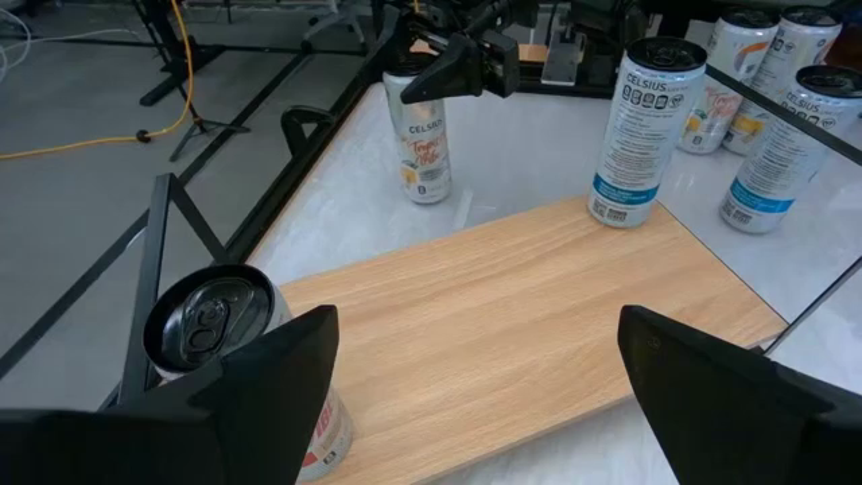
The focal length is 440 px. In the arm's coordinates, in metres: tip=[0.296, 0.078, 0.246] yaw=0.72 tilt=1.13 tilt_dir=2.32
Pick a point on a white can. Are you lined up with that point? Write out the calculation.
White can: at (783, 163)
Going straight down, the gripper lands: below the picture
Offset right in the picture ≈ 0.302 m
Offset up in the picture ≈ 0.271 m
Picture right, in the arm's axes = (cos(yaw), sin(yaw)) = (cos(0.72), sin(0.72)) = (0.752, 0.659)
Picture up, in the arm's axes = (-sin(yaw), cos(yaw)) = (-0.659, 0.752)
Move = offset right * picture right + offset up * picture up = 0.302 * (0.752, 0.659) + 0.271 * (-0.659, 0.752) = (0.049, 0.403) m
New position = tip + move = (0.296, 0.078) + (0.049, 0.403) = (0.345, 0.481) m
Distance to move = sqrt(0.049^2 + 0.403^2) = 0.406 m
Lined up (within 0.02 m)? 0.406 >= 0.02, so no
